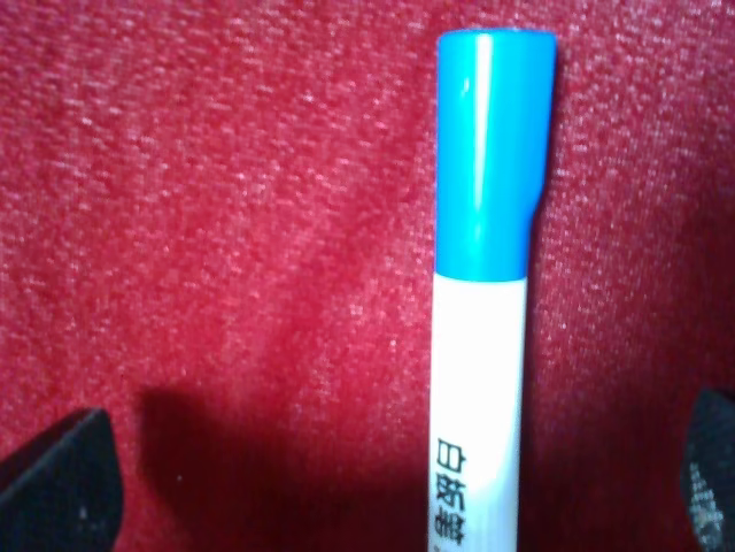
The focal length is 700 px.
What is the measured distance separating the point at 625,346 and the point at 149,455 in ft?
0.305

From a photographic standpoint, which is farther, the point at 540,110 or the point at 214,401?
the point at 214,401

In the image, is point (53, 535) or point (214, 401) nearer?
point (53, 535)

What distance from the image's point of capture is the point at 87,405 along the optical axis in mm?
136

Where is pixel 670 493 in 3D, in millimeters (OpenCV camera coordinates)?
(58, 42, 136)

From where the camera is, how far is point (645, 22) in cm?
11.5

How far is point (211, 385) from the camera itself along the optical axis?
13.5 cm

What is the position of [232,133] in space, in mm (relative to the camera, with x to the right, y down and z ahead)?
(-24, -24, 123)

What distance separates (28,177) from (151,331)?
3.5 cm

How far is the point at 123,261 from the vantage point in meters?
0.130

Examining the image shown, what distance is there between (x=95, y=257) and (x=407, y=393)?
0.063 m

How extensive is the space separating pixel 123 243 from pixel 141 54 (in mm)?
34

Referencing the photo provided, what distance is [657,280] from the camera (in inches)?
4.95

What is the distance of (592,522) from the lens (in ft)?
0.450

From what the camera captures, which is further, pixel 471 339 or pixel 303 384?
pixel 303 384

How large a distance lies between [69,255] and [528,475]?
96mm

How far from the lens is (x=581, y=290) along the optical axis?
127 millimetres

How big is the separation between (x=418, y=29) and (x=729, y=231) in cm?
6.4

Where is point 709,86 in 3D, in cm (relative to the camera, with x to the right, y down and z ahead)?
(5.7, -3.1, 11.7)

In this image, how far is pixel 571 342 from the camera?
130 mm

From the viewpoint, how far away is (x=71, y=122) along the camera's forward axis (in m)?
0.124
